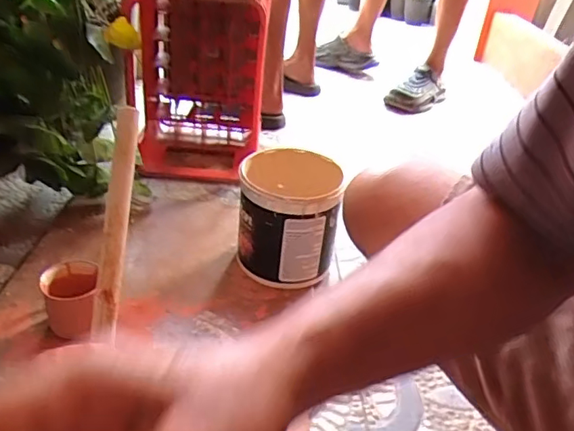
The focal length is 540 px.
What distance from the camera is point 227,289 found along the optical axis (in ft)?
2.92

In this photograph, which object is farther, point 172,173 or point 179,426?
point 172,173

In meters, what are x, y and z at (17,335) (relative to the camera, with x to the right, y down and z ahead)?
(-0.401, 0.179, 0.806)

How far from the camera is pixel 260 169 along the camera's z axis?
0.97 m

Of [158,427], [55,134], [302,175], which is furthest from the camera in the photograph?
[302,175]

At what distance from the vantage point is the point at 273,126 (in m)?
1.49

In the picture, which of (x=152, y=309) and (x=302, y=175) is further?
(x=302, y=175)

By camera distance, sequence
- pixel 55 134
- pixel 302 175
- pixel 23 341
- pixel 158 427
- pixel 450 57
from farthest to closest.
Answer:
pixel 450 57
pixel 302 175
pixel 55 134
pixel 23 341
pixel 158 427

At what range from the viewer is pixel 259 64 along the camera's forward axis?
137.3cm

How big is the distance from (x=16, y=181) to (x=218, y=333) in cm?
63.1

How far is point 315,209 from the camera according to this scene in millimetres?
858

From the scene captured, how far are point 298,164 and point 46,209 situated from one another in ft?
1.75

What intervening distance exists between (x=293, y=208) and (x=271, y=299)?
165 mm

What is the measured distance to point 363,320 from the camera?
276 millimetres

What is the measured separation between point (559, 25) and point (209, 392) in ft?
7.33

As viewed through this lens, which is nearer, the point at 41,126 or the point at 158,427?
the point at 158,427

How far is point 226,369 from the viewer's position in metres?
0.22

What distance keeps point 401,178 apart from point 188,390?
0.39m

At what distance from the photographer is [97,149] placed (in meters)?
0.98

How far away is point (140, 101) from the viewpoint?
134.0cm

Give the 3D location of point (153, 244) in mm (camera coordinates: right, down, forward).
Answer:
(-249, 55, 1009)

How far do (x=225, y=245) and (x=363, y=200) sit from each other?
50.6 cm

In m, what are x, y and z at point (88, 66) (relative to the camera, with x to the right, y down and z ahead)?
(-0.357, -0.267, 0.972)
